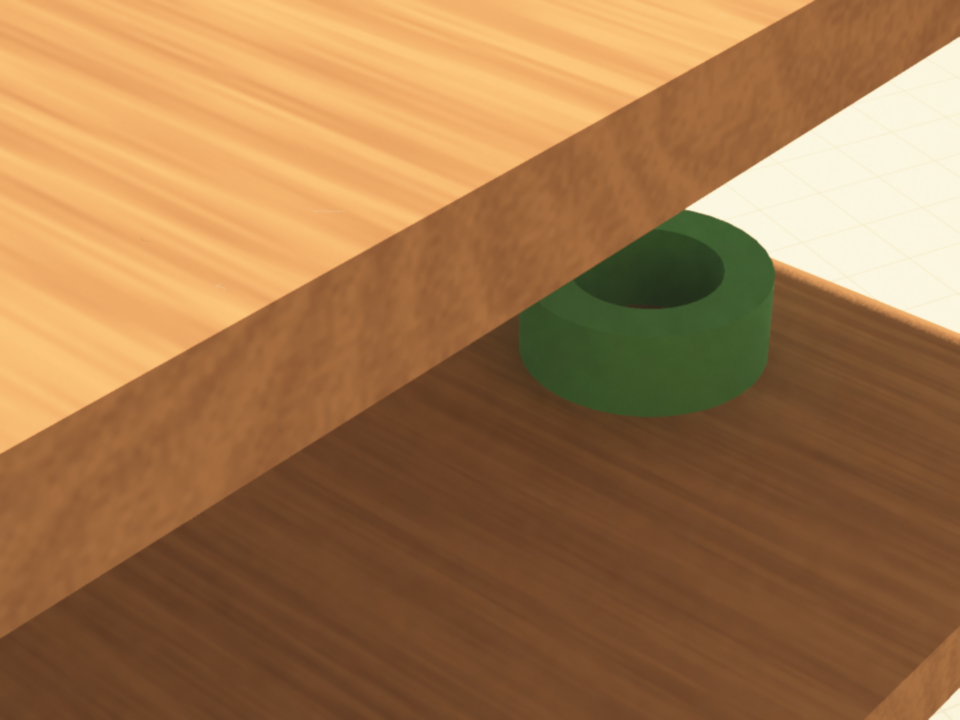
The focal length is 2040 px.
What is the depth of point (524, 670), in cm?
34.5
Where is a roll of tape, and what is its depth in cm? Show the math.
Location: (658, 343)
Endpoints: (561, 396), (772, 264)
Size in pixels = sqrt((772 - 561)**2 + (396 - 264)**2) = 249 px
Real size ~ 5.2 cm
Depth = focal length * real size / size in pixels = 2040 * 5.2 / 249 = 42.6 cm
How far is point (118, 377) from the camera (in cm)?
17.2
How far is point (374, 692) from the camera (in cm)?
34.1
